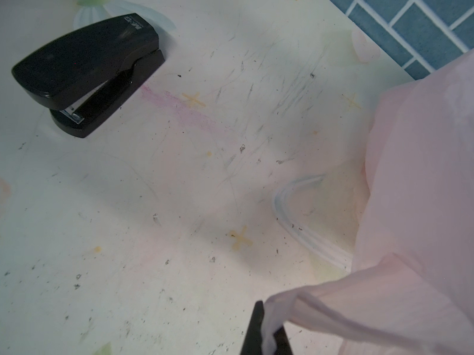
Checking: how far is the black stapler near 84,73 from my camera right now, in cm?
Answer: 14 cm
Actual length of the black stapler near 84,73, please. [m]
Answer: 0.10 m
